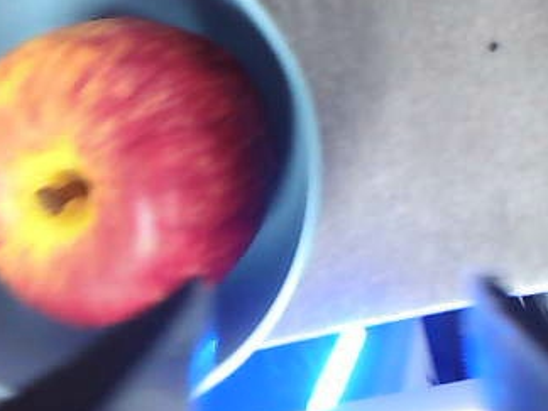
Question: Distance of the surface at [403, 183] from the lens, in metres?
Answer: roughly 0.224 m

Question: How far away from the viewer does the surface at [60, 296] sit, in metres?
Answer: roughly 0.186 m

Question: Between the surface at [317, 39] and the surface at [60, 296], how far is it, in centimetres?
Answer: roughly 10.0 cm

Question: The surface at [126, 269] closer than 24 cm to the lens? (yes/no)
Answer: yes

